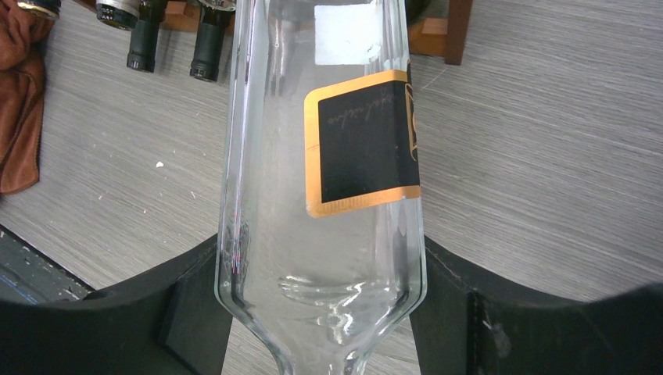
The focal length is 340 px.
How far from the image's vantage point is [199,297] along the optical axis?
99 mm

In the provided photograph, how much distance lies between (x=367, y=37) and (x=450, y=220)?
0.244 meters

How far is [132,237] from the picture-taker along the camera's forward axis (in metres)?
0.431

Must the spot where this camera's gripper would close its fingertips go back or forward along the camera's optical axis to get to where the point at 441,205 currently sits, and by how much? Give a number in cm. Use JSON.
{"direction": "forward", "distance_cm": 17.2}

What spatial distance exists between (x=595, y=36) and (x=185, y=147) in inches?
16.94

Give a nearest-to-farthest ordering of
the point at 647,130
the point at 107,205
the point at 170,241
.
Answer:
the point at 647,130 → the point at 170,241 → the point at 107,205

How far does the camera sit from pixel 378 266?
0.096m

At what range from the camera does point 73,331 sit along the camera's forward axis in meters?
0.050

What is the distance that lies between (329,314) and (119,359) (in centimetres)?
5.2

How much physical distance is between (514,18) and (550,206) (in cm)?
17.5

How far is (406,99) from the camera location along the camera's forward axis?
4.21 inches

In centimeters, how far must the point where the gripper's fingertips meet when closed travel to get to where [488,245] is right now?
22.0

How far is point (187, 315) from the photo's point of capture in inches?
3.51

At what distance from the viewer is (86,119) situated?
18.29 inches

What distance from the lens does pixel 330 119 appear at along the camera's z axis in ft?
0.343

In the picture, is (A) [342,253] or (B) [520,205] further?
(B) [520,205]

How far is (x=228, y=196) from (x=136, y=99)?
417mm

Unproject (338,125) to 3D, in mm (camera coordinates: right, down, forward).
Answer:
(3, -20, 104)

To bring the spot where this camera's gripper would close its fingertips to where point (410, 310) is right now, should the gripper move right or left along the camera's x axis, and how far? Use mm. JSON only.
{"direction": "right", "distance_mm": 27}

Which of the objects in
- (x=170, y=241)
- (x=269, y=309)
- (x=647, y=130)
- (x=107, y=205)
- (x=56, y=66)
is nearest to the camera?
(x=269, y=309)

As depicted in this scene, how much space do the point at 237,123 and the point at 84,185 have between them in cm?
46.7

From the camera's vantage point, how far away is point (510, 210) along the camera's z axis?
0.994ft

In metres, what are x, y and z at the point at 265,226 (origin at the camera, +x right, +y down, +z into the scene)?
(-0.018, 0.011, 0.101)

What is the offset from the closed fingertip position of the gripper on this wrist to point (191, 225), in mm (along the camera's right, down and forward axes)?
(-160, 22, 255)

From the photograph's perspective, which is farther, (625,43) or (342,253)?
(625,43)

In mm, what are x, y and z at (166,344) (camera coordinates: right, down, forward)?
(-37, 36, 78)

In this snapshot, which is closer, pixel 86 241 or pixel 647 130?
pixel 647 130
